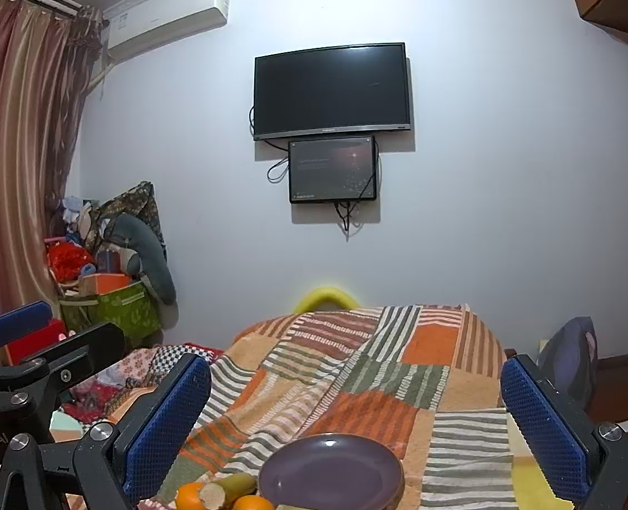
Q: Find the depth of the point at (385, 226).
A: 5.0 ft
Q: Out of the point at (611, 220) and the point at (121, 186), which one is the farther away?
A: the point at (121, 186)
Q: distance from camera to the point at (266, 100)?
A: 4.9 ft
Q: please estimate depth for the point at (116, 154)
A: 5.9 ft
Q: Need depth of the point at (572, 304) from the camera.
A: 4.5 ft
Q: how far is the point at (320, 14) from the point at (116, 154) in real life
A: 4.7 ft
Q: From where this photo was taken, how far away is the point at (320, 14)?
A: 4.8 ft
